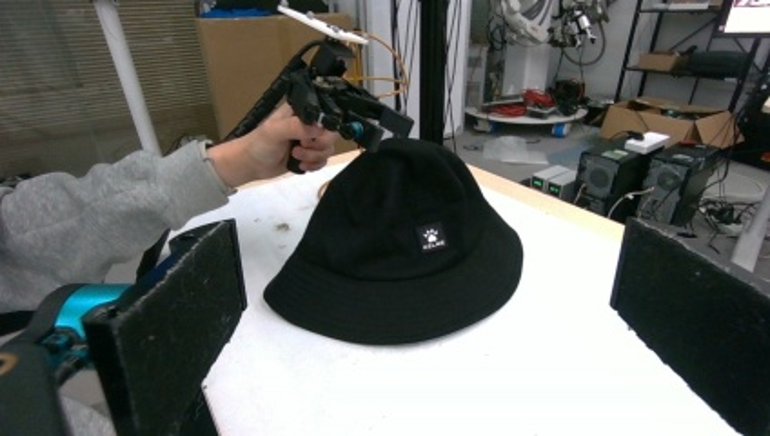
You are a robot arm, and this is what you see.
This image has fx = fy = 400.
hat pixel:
(400,264)
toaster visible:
No
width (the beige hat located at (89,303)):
Can't see any beige hat
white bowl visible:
No
